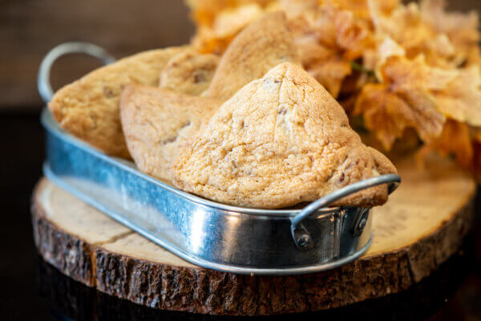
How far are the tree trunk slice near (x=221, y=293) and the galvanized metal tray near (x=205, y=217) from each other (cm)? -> Straight line: 4.6 cm.
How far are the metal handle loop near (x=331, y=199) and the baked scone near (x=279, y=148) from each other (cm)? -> Straight line: 4.5 cm.
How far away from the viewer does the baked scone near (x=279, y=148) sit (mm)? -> That's 431 mm.
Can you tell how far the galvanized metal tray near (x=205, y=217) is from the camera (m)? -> Close to 0.439 m.
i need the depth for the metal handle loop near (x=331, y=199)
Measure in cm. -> I'd say 40.3 cm.
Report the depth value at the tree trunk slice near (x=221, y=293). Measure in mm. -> Looks like 451 mm.
